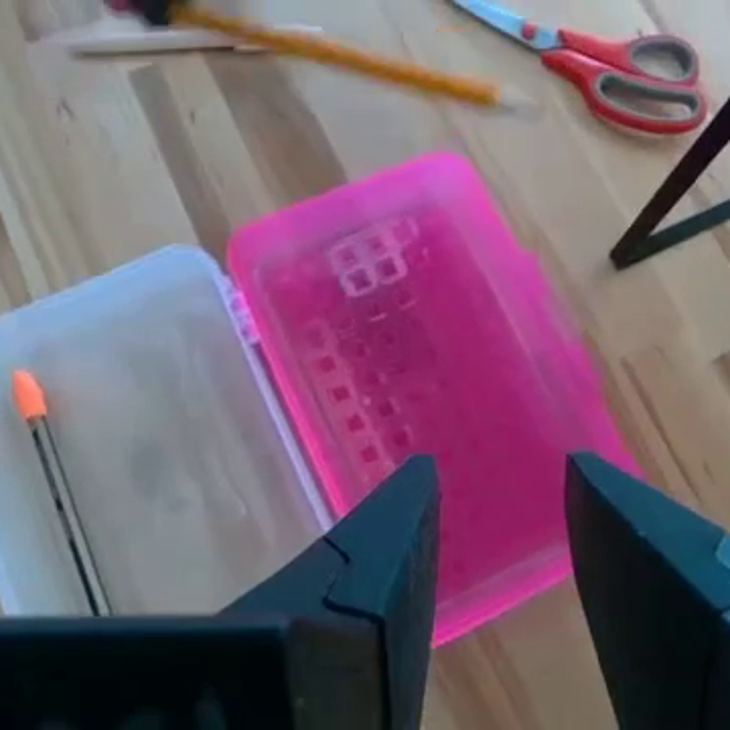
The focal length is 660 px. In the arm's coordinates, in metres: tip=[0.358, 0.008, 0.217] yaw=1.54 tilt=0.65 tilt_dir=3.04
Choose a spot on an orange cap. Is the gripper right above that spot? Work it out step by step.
Orange cap: pixel (27, 392)
Going straight down, the gripper lands at: (444, 536)
Offset right in the image ≈ -0.203 m
Offset up in the image ≈ 0.065 m
Image right, in the arm's axes = (cos(yaw), sin(yaw)) = (cos(1.54), sin(1.54)) = (0.031, 1.000)
Image up, in the arm's axes = (-sin(yaw), cos(yaw)) = (-1.000, 0.031)
Move = offset right × image right + offset up × image up = -0.203 × (0.031, 1.000) + 0.065 × (-1.000, 0.031) = (-0.071, -0.201) m
Goal = tip + move = (0.358, 0.008) + (-0.071, -0.201) = (0.287, -0.193) m
Length of the move = √((-0.071)² + (-0.201)²) = 0.213 m
Lined up (within 0.02 m)? 0.213 ≥ 0.02, so no
